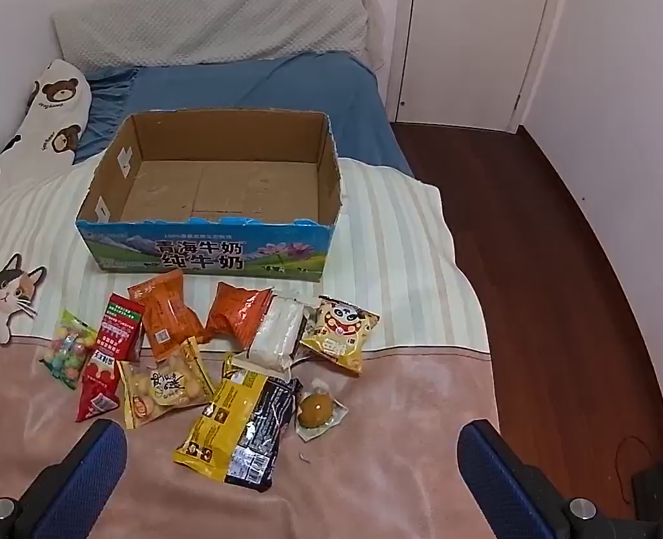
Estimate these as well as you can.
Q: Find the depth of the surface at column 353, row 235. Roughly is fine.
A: about 0.7 m
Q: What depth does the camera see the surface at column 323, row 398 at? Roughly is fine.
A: about 0.5 m
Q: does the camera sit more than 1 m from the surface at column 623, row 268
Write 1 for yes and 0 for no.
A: 1
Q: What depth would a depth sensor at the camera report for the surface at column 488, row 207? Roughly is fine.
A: about 1.9 m
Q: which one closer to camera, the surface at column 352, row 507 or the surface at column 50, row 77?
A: the surface at column 352, row 507
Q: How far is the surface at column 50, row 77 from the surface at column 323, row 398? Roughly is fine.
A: about 1.7 m
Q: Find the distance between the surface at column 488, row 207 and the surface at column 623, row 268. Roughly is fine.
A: about 0.8 m
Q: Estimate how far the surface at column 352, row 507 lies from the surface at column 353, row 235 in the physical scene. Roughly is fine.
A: about 0.4 m
